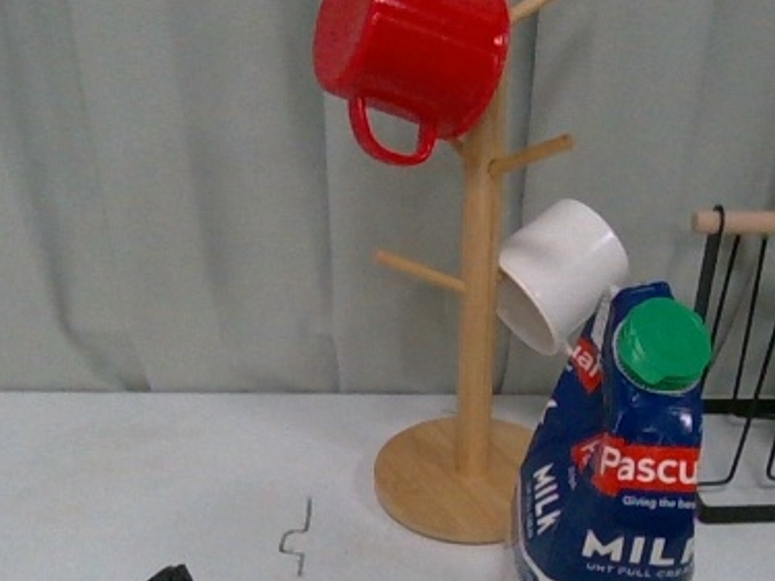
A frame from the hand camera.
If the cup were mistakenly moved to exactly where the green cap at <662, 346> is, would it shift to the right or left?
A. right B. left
A
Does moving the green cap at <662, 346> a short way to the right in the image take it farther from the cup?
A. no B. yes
B
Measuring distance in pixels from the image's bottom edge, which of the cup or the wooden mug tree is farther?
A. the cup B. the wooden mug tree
A
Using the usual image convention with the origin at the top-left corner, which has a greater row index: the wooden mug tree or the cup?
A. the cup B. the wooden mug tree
B
